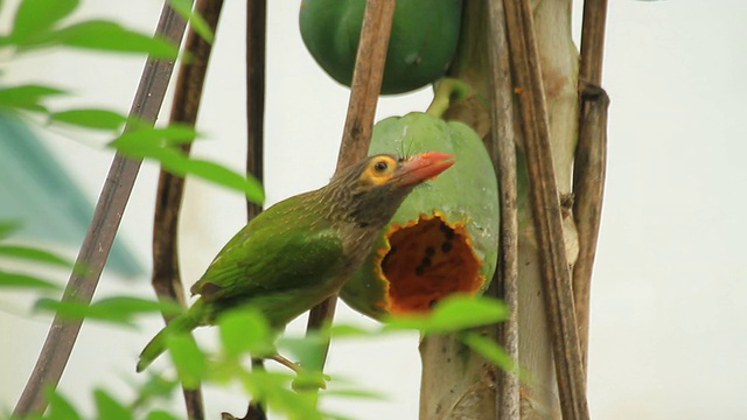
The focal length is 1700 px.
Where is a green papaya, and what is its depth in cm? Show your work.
Position in the image: (432, 224)
Edges: (404, 313), (460, 124)
Span in pixels = sqrt((460 - 404)^2 + (313 - 124)^2) = 197 px
True span: about 15.7 cm
Depth = focal length * true span / span in pixels = 1700 * 15.7 / 197 = 135.5 cm
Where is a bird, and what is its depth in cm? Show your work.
Position in the image: (302, 245)
Edges: (137, 364), (440, 152)
Span in pixels = sqrt((440 - 137)^2 + (364 - 152)^2) = 370 px
True span: about 28.6 cm
Depth = focal length * true span / span in pixels = 1700 * 28.6 / 370 = 131.4 cm
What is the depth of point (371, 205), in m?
1.316
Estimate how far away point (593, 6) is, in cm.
148.5
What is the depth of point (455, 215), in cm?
132.4
